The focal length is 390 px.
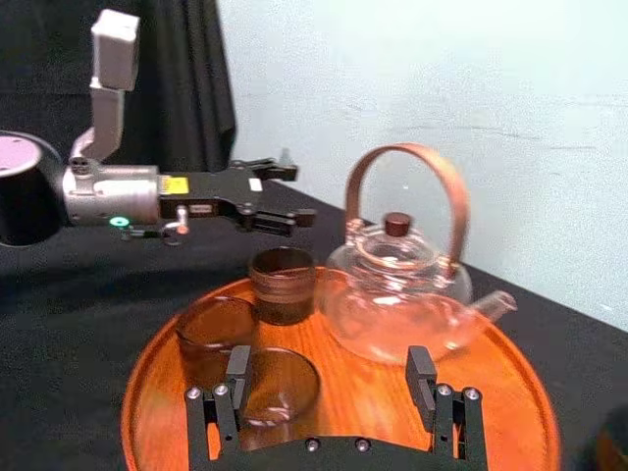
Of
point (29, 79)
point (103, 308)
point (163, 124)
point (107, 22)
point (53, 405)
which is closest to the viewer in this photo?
point (107, 22)

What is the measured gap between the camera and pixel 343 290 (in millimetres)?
344

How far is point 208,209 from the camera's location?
37.7cm

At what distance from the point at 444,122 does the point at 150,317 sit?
0.440 meters

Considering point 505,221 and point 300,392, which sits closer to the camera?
point 300,392

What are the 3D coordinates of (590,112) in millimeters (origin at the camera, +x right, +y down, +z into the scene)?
(277, -131, 387)

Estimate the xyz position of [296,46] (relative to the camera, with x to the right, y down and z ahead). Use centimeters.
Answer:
(-3.7, -37.3, 73.5)

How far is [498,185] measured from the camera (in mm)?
479

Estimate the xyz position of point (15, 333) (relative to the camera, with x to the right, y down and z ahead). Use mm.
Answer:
(-303, 92, 385)

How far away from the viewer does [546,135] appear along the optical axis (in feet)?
1.391

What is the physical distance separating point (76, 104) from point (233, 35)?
382 mm

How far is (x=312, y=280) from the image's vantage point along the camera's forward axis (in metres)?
0.388

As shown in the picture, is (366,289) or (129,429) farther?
(366,289)

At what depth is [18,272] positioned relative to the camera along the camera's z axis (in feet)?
1.632

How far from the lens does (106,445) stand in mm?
269

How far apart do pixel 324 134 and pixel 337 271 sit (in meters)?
0.436

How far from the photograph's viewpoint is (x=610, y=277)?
1.327ft

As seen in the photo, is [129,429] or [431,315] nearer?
[129,429]

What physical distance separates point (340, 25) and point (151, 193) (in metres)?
0.464

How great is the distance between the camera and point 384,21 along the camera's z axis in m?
0.562

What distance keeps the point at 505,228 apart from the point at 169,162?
82.5 cm

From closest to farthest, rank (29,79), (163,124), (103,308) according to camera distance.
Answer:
1. (103,308)
2. (29,79)
3. (163,124)

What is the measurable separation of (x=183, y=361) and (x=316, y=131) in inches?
21.92
